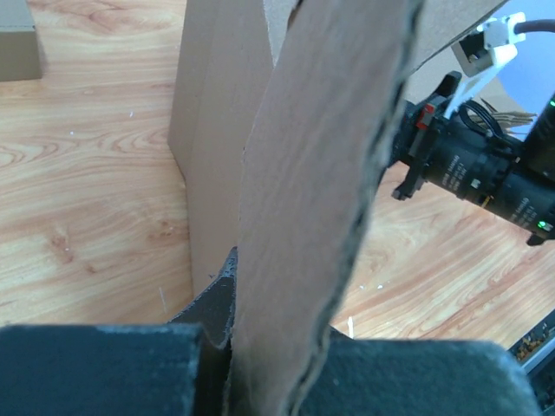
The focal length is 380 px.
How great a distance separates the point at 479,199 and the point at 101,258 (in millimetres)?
322

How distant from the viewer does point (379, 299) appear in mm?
426

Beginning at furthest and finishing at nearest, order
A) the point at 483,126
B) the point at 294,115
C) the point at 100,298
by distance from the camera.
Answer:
1. the point at 483,126
2. the point at 100,298
3. the point at 294,115

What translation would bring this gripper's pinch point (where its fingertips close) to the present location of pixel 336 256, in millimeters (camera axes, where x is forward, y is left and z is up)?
(-100, -19, 13)

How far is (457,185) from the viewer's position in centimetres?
32.1

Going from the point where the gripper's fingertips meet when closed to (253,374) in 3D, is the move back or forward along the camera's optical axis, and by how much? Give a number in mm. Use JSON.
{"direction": "back", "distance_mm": 95}

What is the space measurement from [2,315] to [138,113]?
0.229 metres

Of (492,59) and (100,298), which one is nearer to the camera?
(492,59)

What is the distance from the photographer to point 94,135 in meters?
0.358

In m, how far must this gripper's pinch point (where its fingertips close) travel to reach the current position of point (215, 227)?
0.134

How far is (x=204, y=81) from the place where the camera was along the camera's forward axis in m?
0.285

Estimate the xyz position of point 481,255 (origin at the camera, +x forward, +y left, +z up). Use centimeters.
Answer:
(53.7, -28.3, -6.6)

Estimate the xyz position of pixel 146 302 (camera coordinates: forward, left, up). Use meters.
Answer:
(0.315, 0.114, -0.082)

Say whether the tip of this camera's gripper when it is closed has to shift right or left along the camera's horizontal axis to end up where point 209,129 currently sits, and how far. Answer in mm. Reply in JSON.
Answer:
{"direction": "left", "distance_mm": 41}

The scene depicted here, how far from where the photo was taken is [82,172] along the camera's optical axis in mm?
338

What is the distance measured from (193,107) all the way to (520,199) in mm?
269

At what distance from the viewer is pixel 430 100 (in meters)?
0.300

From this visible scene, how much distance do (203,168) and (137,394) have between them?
0.283 m

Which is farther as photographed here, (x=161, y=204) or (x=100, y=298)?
(x=161, y=204)

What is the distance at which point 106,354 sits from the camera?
0.031 meters

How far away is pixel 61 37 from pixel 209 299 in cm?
42.3

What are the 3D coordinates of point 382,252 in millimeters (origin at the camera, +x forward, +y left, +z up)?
(459, -126, -54)

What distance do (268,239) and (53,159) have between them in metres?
0.337

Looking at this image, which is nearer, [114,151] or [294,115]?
[294,115]

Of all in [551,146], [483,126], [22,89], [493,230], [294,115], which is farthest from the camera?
[493,230]

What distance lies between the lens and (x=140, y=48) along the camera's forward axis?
0.431 meters

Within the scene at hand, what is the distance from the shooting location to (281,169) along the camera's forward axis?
7.0cm
